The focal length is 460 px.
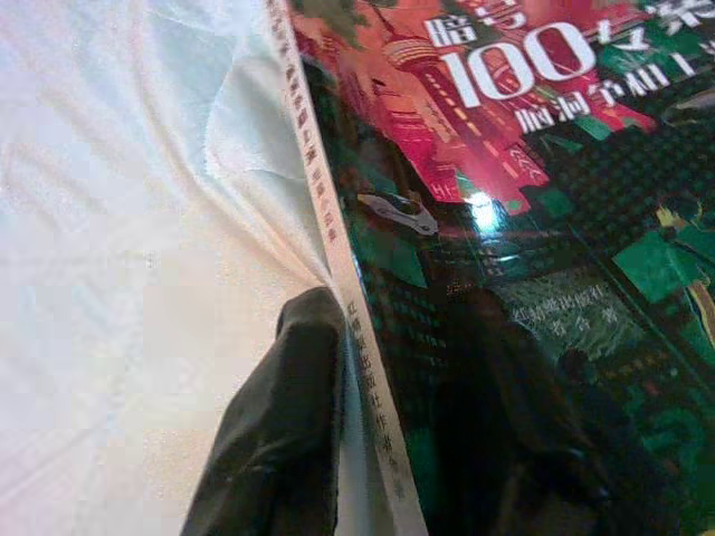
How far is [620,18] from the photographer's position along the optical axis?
0.399ft

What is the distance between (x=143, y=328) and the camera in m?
0.113

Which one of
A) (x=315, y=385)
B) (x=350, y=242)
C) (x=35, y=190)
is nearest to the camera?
(x=315, y=385)

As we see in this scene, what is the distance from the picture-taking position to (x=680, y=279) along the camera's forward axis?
0.324 feet

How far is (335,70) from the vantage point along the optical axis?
0.384 ft

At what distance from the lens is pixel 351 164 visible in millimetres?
107

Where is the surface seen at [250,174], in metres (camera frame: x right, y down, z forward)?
(-0.030, -0.026, 0.123)

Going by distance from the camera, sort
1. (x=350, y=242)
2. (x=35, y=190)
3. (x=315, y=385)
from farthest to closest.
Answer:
(x=35, y=190) → (x=350, y=242) → (x=315, y=385)

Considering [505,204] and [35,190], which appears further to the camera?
[35,190]

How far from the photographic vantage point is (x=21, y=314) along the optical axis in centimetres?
12.5

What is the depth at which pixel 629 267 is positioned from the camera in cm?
10.1

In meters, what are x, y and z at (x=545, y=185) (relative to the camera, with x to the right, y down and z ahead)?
(0.044, -0.020, 0.109)

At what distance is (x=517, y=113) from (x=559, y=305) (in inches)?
1.99

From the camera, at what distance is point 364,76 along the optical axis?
11.8cm

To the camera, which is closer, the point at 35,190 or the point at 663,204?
the point at 663,204

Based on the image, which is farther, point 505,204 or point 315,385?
point 505,204

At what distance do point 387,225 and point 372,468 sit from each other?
0.165 feet

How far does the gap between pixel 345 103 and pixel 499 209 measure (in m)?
0.046

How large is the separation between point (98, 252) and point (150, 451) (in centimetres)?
6.0

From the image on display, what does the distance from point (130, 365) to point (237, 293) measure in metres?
0.031

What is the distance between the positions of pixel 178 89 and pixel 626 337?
0.484 ft

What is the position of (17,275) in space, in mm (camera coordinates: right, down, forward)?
(-101, 1, 133)

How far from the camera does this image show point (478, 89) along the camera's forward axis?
11.8 cm
